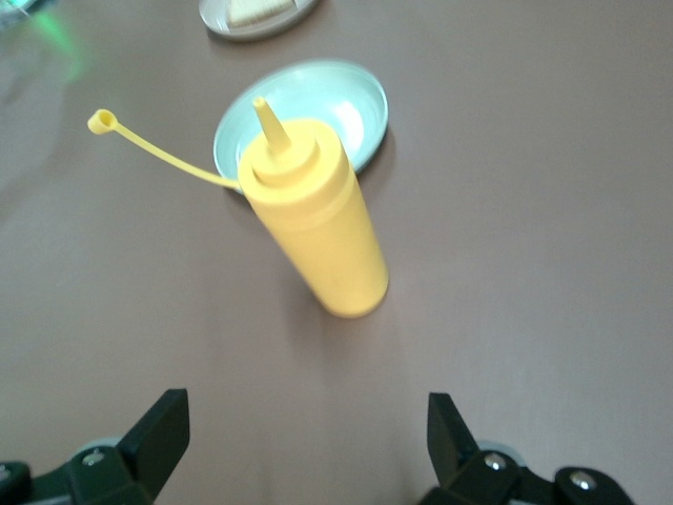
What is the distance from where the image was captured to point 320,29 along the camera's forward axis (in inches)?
22.15

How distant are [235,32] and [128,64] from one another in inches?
7.78

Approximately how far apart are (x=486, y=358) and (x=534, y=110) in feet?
0.84

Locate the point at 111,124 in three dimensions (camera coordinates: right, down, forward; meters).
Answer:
(-0.115, -0.065, 0.204)

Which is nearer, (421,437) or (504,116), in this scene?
(421,437)

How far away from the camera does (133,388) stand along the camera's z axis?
1.190 ft

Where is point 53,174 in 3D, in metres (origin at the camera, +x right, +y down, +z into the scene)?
(-0.394, -0.110, 0.555)

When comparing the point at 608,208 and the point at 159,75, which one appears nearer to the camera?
the point at 608,208

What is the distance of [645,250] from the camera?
0.31 metres

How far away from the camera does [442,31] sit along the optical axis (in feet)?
1.63

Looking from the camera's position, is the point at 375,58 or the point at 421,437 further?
the point at 375,58

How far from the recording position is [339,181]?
0.21m

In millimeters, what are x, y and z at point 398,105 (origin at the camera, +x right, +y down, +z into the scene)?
(66, -165, 452)

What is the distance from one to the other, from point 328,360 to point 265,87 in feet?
1.13

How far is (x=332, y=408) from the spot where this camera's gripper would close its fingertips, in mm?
159

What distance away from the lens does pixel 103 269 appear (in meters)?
0.44

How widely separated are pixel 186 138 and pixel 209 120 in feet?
0.12

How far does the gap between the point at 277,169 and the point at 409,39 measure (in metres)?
0.39

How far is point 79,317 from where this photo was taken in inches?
16.47

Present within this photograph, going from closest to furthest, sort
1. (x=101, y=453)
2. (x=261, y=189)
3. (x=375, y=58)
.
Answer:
1. (x=101, y=453)
2. (x=261, y=189)
3. (x=375, y=58)

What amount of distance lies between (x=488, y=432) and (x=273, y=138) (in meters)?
0.24

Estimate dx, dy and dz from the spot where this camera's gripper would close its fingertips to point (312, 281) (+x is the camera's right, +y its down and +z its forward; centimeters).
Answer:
(-0.8, -4.0, 13.0)

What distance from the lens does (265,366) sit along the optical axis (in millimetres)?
341

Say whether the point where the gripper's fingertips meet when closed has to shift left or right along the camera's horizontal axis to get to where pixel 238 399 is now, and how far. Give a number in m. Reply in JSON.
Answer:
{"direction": "left", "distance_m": 0.072}

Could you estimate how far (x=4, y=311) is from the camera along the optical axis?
45.0 cm

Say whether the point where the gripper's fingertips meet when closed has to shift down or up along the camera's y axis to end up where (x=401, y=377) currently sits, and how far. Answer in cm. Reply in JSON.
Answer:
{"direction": "down", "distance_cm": 3.4}

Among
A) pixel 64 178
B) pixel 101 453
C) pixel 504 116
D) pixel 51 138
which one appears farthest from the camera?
pixel 51 138
